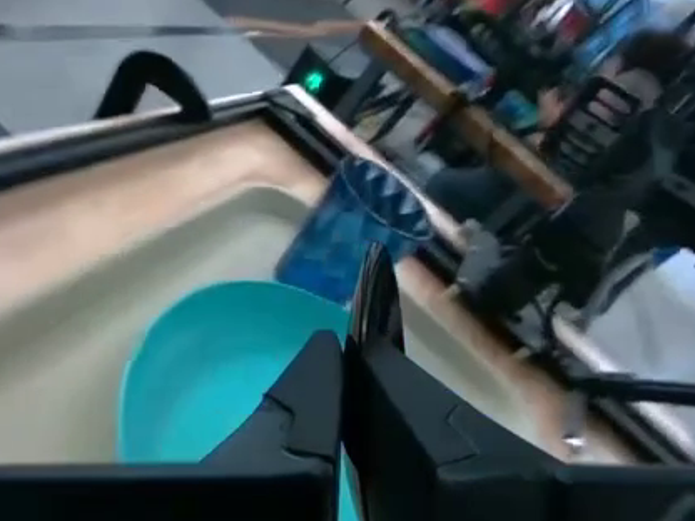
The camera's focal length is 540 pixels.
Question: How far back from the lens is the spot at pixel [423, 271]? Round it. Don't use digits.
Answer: sixty-four centimetres

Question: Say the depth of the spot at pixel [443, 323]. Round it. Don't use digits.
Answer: fifty-nine centimetres

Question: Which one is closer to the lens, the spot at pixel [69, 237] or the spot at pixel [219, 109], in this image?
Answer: the spot at pixel [69, 237]

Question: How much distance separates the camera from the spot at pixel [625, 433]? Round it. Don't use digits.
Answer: sixty-five centimetres

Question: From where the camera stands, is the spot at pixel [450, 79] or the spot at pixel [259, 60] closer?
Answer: the spot at pixel [450, 79]

